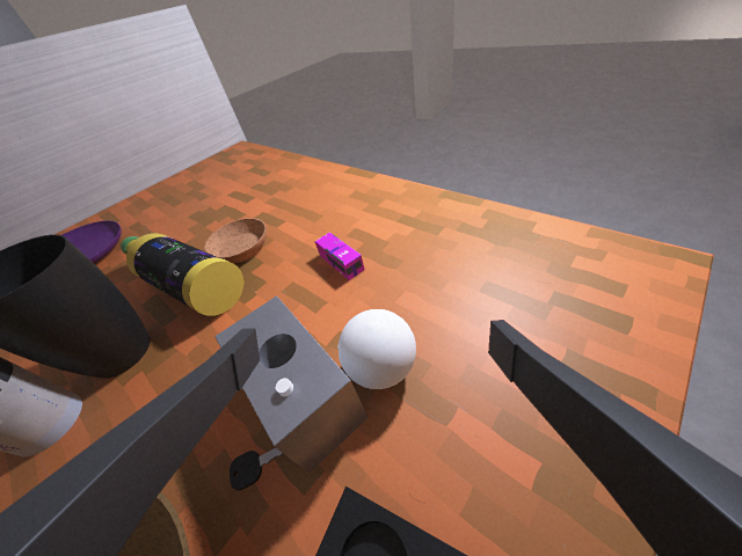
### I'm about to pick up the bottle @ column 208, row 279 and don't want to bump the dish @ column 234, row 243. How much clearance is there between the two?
about 0.3 inches

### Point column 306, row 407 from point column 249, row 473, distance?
about 3.7 inches

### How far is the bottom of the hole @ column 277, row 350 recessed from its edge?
about 1.0 inches

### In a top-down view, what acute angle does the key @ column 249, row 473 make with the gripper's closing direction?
about 23 deg

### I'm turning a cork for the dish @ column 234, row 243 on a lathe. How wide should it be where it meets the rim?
about 3.4 inches

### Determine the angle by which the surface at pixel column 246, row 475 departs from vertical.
about 90 deg

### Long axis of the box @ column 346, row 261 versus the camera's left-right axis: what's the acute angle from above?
about 51 deg

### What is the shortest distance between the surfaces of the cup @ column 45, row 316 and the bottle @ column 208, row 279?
about 1.3 inches

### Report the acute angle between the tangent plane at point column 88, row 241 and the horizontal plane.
about 1 deg

